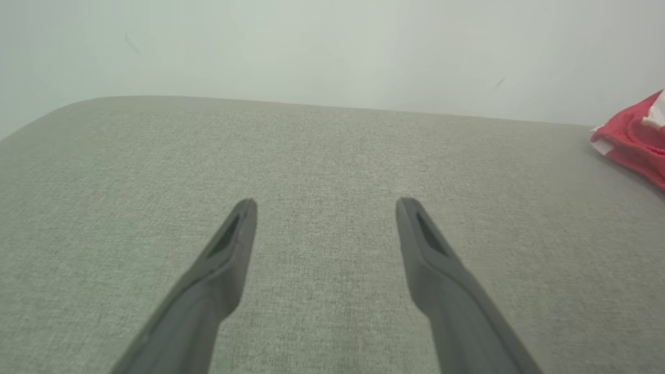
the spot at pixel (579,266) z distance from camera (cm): 21.4
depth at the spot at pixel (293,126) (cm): 35.8
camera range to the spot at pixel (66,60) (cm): 55.1
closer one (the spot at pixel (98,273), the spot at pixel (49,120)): spot at pixel (98,273)
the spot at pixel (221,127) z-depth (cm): 34.6
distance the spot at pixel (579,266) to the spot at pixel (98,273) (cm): 29.0
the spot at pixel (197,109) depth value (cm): 39.2
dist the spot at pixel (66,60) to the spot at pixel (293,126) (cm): 46.6
